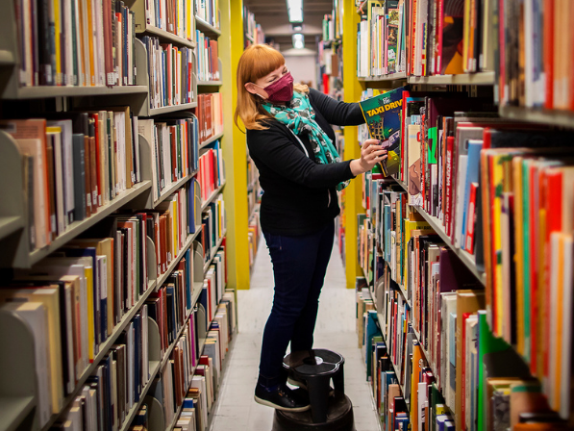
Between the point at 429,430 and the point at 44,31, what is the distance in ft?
5.00

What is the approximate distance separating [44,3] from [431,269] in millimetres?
1223

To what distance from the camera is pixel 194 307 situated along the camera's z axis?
3126 millimetres

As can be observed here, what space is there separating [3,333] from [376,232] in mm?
2148

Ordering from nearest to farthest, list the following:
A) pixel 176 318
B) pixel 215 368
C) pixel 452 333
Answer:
1. pixel 452 333
2. pixel 176 318
3. pixel 215 368

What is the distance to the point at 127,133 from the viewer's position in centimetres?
196

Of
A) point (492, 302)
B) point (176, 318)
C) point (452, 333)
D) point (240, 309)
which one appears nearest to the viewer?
point (492, 302)

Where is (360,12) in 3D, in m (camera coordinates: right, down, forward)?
(0.46, -1.28, 3.87)

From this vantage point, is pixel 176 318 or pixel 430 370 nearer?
pixel 430 370

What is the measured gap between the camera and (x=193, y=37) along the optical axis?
10.5ft

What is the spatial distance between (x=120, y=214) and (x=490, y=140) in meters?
1.37

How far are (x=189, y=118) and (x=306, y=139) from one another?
789 millimetres

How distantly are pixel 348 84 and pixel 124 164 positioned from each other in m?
2.43

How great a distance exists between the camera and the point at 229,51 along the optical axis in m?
4.44

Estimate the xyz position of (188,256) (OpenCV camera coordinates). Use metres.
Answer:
(-0.48, 0.20, 3.02)

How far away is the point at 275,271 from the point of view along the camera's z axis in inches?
102

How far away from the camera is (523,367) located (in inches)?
49.0

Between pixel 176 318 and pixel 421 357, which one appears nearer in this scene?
pixel 421 357

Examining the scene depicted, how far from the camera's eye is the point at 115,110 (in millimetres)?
1959

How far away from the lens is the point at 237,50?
4602 mm

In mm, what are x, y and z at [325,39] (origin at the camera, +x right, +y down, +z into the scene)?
(402, -1831, 6413)

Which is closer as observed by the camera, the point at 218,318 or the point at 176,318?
the point at 176,318

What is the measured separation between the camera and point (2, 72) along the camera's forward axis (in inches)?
44.6
